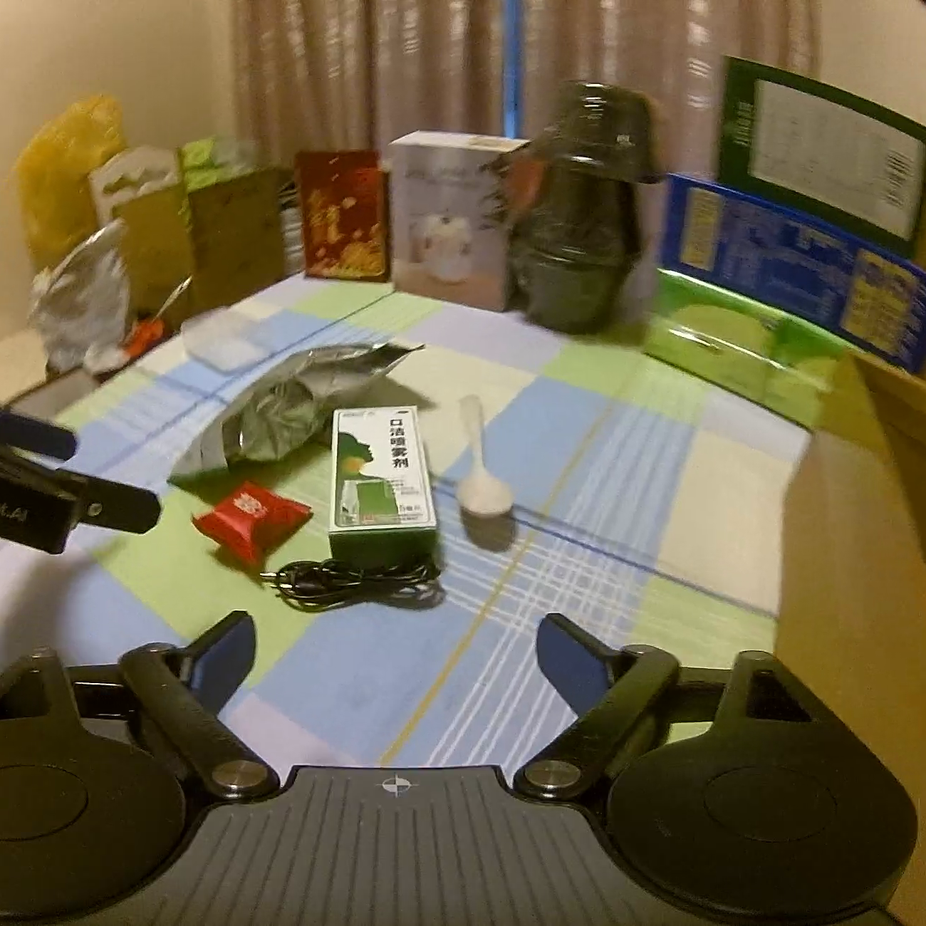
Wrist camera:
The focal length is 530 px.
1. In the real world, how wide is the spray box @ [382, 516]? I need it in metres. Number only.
0.052
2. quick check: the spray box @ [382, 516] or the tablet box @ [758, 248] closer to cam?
spray box
